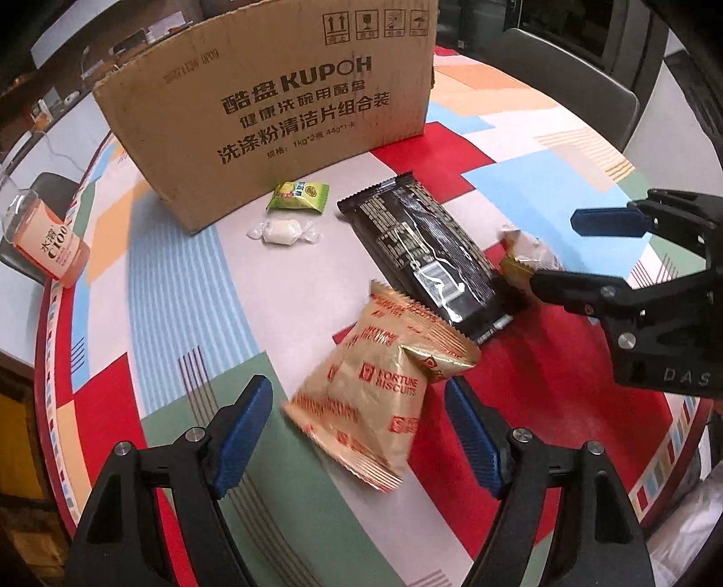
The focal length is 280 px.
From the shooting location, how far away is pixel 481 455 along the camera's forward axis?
7.4 cm

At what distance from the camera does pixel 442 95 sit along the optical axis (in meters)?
0.269

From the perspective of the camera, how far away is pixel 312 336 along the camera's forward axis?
151 millimetres

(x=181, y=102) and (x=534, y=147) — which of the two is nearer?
(x=181, y=102)

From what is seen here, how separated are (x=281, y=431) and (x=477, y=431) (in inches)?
3.85

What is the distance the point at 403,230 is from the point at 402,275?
2.8 cm

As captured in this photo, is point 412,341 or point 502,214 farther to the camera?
point 502,214

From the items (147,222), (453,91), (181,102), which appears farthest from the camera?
(453,91)

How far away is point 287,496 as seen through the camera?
11.6 centimetres

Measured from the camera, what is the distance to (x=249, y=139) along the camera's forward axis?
150 mm

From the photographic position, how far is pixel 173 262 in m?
0.183

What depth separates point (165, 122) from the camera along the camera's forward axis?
10.4cm

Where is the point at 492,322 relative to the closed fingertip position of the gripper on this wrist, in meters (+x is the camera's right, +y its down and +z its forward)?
(0.071, -0.026, 0.006)

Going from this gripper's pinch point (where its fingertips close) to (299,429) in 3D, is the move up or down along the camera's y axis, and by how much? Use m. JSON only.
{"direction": "down", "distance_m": 0.028}

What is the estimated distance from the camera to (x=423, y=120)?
20.6 centimetres

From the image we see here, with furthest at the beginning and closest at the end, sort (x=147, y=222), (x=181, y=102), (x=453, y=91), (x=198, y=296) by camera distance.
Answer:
(x=453, y=91), (x=147, y=222), (x=198, y=296), (x=181, y=102)

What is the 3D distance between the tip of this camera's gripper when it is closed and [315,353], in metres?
0.030

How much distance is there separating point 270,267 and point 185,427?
116mm

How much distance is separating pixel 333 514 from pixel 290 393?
0.069 metres

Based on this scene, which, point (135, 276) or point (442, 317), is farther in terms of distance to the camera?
point (135, 276)

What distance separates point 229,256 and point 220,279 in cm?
1.9

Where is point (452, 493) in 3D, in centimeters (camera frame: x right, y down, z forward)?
(4.7, 9.4, 11.2)

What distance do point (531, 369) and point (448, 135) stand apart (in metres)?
0.224

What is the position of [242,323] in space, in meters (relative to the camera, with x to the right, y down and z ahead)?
(-0.070, 0.010, 0.158)

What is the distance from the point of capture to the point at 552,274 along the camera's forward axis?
0.105 metres

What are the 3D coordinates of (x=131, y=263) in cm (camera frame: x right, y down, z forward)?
(-20.9, -4.0, 19.0)

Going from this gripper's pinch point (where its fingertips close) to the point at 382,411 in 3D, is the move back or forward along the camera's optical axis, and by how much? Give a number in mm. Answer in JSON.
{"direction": "back", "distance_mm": 31}
